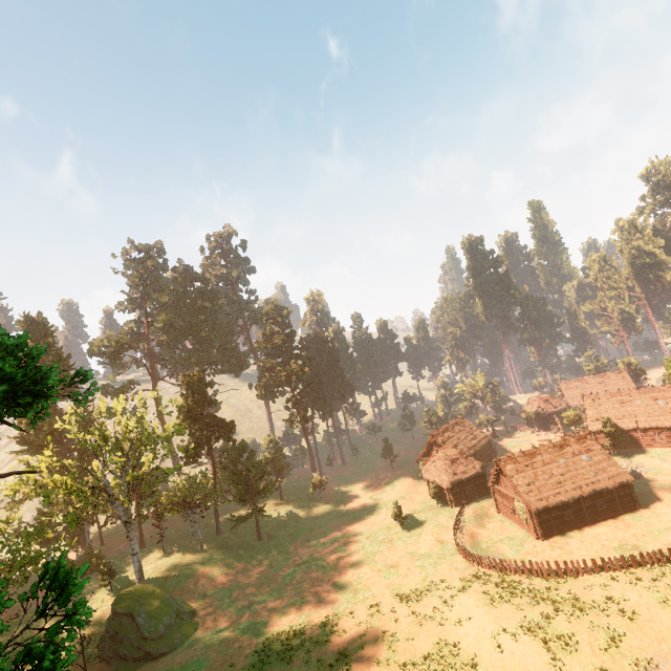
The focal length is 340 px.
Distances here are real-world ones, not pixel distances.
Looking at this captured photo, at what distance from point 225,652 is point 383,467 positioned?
46.3 metres

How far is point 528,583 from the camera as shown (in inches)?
1057

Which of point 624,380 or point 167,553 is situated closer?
point 167,553

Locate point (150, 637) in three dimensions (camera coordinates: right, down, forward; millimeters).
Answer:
(-17021, 27822, 30859)

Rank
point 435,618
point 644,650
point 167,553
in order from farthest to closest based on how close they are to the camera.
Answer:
point 167,553, point 435,618, point 644,650

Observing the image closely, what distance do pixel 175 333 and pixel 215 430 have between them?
24.1 metres

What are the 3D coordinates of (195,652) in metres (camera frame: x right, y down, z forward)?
(-12.25, 27.77, 29.38)

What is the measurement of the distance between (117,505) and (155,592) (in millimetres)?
9661

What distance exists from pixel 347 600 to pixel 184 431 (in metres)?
26.5

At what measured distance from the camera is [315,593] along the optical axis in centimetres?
3450

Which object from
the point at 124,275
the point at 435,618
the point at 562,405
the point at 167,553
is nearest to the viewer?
the point at 435,618

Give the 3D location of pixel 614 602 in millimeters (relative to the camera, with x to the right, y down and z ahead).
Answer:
(18673, 17832, 22422)

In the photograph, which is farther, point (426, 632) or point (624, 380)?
point (624, 380)

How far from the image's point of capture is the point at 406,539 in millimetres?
40469

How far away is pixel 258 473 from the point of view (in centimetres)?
4806

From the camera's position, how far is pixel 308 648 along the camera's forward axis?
26844 mm

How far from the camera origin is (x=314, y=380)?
71375 millimetres

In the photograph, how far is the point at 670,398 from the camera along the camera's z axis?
48844 millimetres

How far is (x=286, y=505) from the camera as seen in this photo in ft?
186

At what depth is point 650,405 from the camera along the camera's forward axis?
4994 cm

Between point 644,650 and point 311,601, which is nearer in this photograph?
point 644,650

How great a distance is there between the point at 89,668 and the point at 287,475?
39.3 m

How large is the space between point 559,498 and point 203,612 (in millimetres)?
39687
